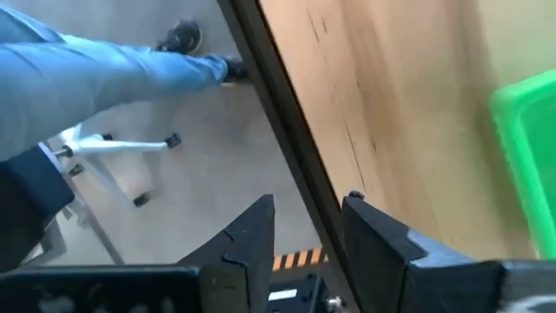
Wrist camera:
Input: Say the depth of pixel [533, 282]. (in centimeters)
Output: Maybe 3.5 cm.
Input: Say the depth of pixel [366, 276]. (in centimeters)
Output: Maybe 8.1 cm.
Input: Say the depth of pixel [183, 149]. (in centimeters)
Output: Maybe 118.2 cm.
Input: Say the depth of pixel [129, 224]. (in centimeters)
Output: Maybe 142.1 cm.
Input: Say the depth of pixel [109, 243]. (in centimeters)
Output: Maybe 151.0 cm.
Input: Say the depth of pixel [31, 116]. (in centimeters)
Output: Maybe 39.9 cm.
